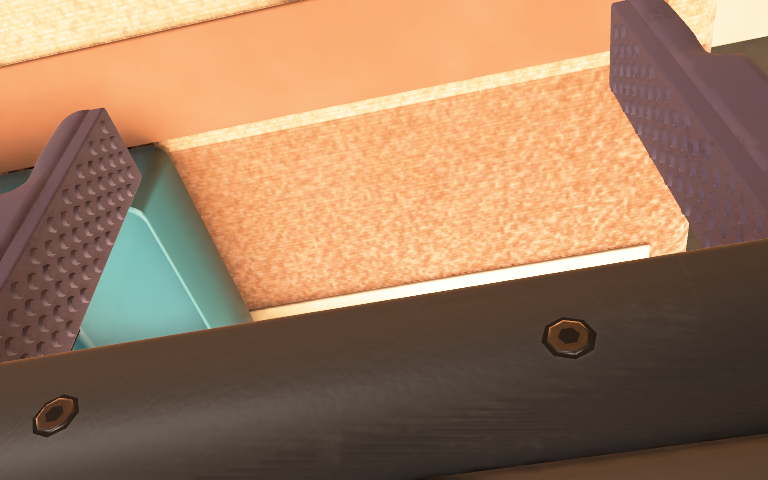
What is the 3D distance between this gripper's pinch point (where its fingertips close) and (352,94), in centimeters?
21.4

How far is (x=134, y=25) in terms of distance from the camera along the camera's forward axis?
1.089 ft

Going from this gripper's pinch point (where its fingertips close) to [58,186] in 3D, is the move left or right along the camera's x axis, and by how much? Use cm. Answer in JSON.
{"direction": "left", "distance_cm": 5.6}

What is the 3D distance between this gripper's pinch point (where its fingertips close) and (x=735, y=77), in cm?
7.6

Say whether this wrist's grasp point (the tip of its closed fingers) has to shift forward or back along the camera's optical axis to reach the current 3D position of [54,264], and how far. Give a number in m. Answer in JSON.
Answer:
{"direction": "back", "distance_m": 0.029}

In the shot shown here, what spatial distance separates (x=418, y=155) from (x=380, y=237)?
0.220ft

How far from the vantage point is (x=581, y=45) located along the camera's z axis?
0.342 meters

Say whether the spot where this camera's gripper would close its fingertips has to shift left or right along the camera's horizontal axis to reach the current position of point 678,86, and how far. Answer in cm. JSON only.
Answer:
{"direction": "right", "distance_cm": 5.4}

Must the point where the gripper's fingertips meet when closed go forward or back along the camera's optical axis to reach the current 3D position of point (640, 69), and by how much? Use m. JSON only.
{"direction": "back", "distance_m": 0.027}

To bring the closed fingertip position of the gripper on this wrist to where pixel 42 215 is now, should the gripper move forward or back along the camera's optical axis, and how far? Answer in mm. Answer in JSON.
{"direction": "back", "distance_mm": 29}

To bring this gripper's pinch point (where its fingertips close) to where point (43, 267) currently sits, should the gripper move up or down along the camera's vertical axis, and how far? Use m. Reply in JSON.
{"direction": "down", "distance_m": 0.037}

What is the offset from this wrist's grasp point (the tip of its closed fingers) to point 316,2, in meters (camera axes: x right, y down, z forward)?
(-0.027, -0.083, 0.175)

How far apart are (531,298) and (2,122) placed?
1.242ft

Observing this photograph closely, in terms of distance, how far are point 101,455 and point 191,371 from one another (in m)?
0.011

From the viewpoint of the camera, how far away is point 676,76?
0.366 feet

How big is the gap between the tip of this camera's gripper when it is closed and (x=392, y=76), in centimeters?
20.9

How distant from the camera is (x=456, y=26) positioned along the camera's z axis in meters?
0.334

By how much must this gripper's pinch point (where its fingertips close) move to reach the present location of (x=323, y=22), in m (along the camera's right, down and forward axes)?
(-0.024, -0.076, 0.181)

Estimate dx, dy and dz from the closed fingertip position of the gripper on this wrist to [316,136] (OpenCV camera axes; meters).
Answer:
(-0.032, -0.027, 0.229)

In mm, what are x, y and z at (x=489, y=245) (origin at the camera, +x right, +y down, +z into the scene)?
(69, 4, 437)
